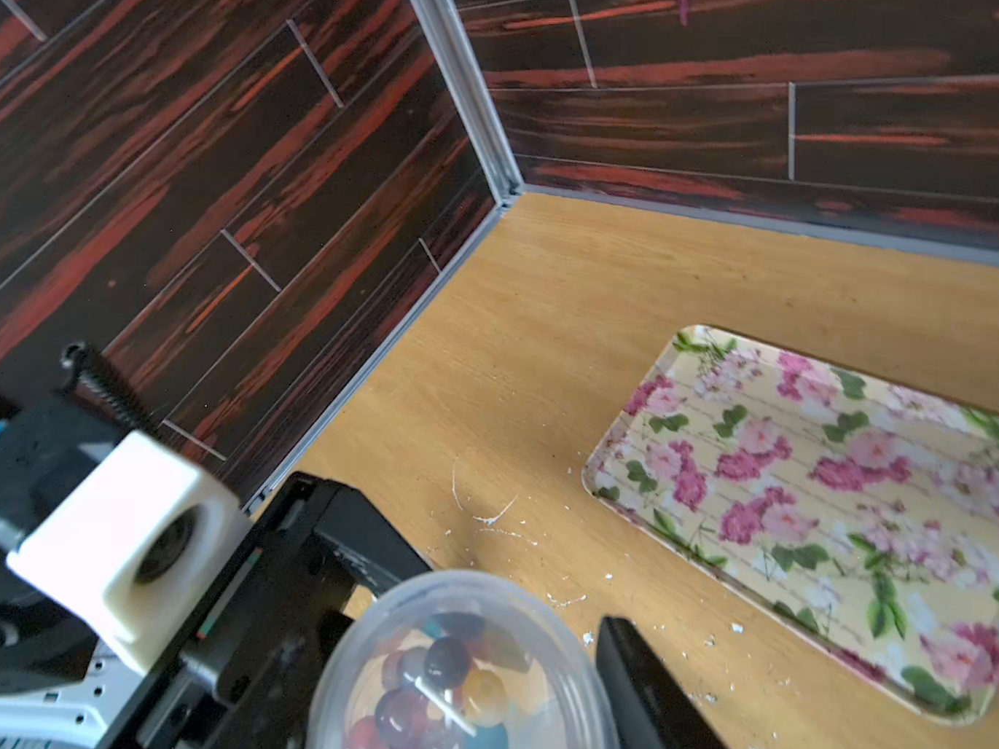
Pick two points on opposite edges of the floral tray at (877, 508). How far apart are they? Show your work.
True size ≈ 21.0 cm
Edges: (775, 616), (879, 379)
Size in the image = √((879 - 775)² + (616 - 379)²) = 259 px
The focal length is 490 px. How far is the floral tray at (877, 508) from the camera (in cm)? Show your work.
Depth = focal length · true size / size in the image = 490 · 21.0 / 259 = 39.7 cm
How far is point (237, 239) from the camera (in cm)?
64.8
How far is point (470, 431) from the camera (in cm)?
60.8
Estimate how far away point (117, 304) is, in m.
0.59
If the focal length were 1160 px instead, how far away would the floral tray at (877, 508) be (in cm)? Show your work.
Depth = focal length · true size / size in the image = 1160 · 21.0 / 259 = 94.1 cm
